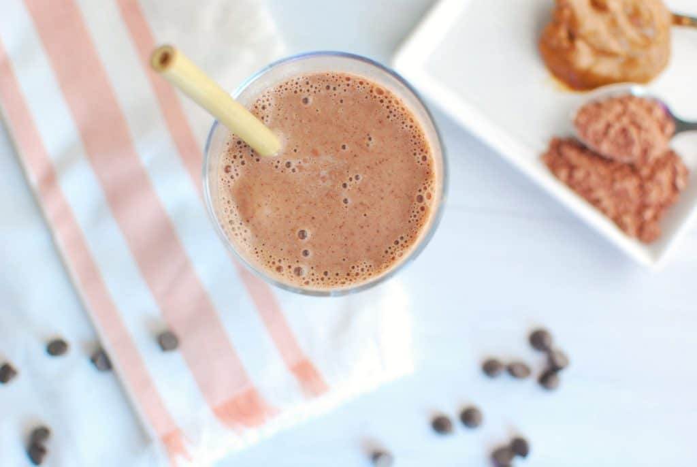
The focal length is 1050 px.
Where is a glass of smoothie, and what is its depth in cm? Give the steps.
Location: (329, 175)
Edge pixels: (270, 282), (387, 69)
Apparent size = sqrt((387 - 270)**2 + (282 - 69)**2) = 243 px
True size ~ 8.2 cm
Depth = focal length * true size / apparent size = 1050 * 8.2 / 243 = 35.4 cm
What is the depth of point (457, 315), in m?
0.41
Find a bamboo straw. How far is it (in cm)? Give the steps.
Location: (214, 98)
Edge pixels: (154, 51), (277, 151)
Apparent size = sqrt((277 - 154)**2 + (151 - 51)**2) = 159 px
True size ~ 4.5 cm
Depth = focal length * true size / apparent size = 1050 * 4.5 / 159 = 29.7 cm
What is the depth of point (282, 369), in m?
0.39
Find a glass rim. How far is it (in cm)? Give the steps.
Location: (411, 253)
Edge pixels: (323, 295), (340, 52)
Apparent size = sqrt((340 - 323)**2 + (295 - 52)**2) = 244 px
True size ~ 8.1 cm
Depth = focal length * true size / apparent size = 1050 * 8.1 / 244 = 34.9 cm
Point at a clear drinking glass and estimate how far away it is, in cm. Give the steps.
Location: (326, 66)
Edge pixels: (213, 122), (445, 175)
Apparent size = sqrt((445 - 213)**2 + (175 - 122)**2) = 238 px
True size ~ 8.0 cm
Depth = focal length * true size / apparent size = 1050 * 8.0 / 238 = 35.3 cm
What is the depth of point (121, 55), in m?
0.39
